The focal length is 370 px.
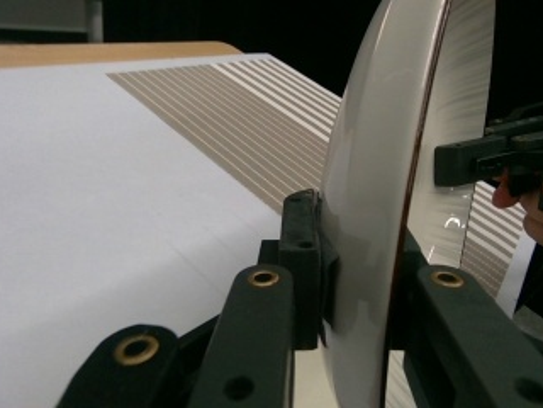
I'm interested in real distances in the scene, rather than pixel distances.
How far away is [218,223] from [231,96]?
231 mm

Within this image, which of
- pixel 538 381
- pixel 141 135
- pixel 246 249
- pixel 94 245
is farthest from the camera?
pixel 141 135

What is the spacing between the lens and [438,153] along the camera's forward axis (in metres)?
0.198

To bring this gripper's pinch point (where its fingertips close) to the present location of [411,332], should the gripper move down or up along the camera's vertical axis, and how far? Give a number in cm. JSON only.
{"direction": "down", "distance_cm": 1.9}

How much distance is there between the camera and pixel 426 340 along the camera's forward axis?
0.066 meters

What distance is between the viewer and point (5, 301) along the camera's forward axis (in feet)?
0.671

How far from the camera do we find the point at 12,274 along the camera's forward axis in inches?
8.55

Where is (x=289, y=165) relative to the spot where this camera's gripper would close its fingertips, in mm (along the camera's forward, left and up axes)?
(265, -1, 47)

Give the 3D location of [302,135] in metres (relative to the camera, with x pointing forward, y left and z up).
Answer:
(0.437, -0.038, 0.082)

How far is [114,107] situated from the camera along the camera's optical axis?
375 mm

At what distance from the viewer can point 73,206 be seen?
26.7 centimetres

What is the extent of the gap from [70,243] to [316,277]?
0.213 m

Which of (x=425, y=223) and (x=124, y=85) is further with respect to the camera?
(x=124, y=85)

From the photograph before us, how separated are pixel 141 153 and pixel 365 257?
11.66 inches

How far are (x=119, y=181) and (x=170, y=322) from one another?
13.3 cm

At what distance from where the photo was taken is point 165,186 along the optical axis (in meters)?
0.308

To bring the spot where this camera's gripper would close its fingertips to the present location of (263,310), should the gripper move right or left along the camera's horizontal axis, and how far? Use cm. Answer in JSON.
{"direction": "left", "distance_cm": 1.9}

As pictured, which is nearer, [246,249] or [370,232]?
[370,232]

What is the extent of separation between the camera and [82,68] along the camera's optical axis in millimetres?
421

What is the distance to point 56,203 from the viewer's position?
26.5cm

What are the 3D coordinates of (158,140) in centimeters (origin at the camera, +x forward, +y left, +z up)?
(35.3, 10.5, 6.0)

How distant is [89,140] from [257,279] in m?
0.304

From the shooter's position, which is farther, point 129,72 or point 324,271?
point 129,72

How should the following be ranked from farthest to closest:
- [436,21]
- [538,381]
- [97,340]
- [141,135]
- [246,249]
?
[141,135], [246,249], [97,340], [436,21], [538,381]

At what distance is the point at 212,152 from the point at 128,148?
75 millimetres

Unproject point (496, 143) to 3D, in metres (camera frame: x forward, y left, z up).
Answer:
(0.192, -0.123, 0.033)

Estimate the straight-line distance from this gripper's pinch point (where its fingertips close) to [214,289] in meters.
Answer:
0.149
